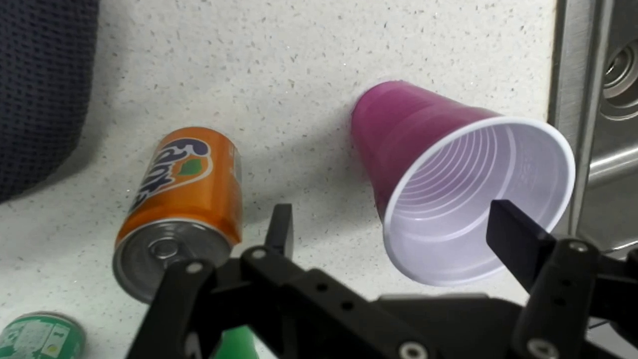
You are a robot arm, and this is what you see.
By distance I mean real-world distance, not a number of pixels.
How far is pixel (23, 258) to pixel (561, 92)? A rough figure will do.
41cm
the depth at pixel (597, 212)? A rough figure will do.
39cm
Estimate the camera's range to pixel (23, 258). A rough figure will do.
27cm
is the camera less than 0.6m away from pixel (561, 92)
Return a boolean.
true
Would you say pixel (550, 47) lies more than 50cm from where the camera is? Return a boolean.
false
